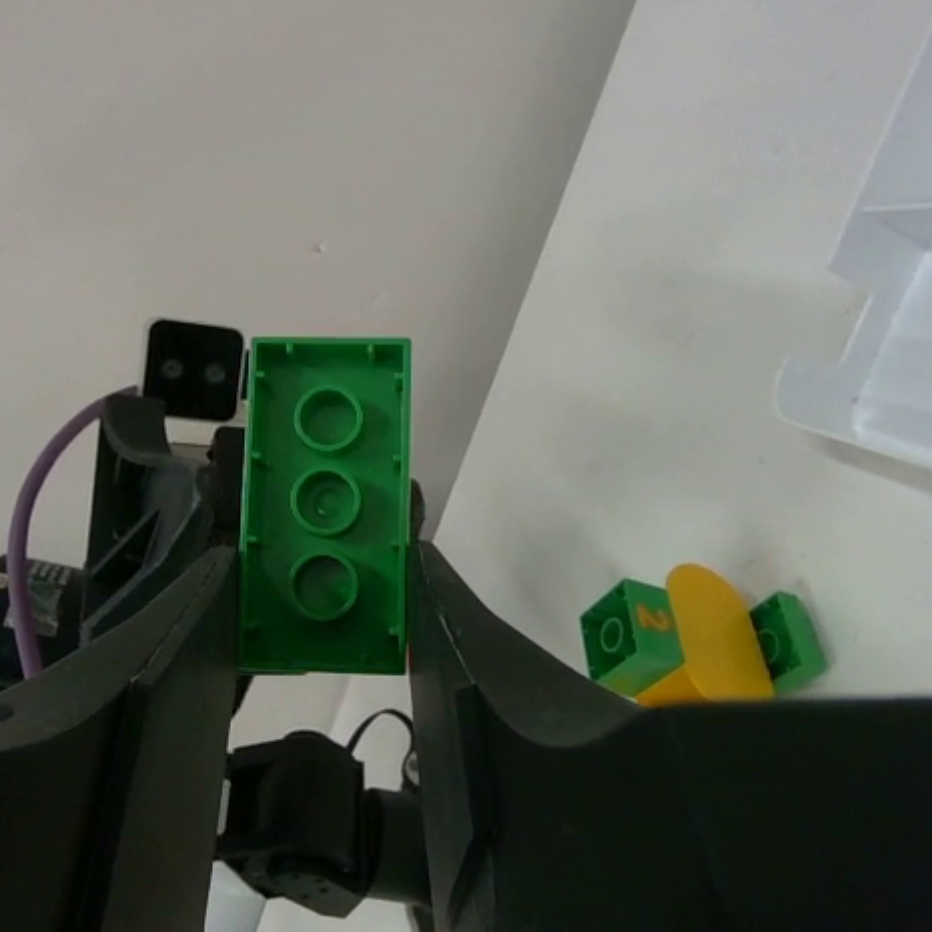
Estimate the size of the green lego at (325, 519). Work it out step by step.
Actual size ≈ 6.3 cm
Edge pixels: (323, 669), (328, 338)
Size in pixels = √((328 − 323)² + (669 − 338)²) = 331 px
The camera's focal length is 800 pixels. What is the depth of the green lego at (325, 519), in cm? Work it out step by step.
Distance from the camera = focal length × actual size / size in pixels = 800 × 6.3 / 331 = 15.2 cm
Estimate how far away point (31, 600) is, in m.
0.323
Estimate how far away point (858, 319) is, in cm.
30.8
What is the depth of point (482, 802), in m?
0.066
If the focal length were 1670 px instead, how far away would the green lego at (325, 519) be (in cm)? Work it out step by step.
Distance from the camera = focal length × actual size / size in pixels = 1670 × 6.3 / 331 = 31.8 cm
